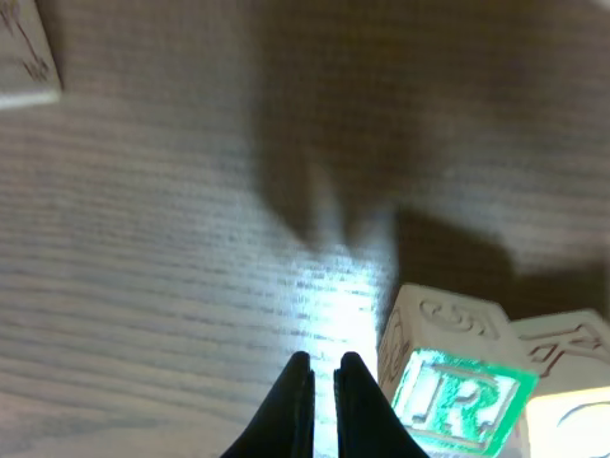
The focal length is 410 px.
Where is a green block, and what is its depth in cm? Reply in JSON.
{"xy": [460, 398], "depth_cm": 9.6}
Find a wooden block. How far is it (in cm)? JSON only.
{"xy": [595, 407], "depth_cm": 9.4}
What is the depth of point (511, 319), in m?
0.12
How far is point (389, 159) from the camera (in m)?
0.11
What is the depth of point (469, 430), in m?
0.10
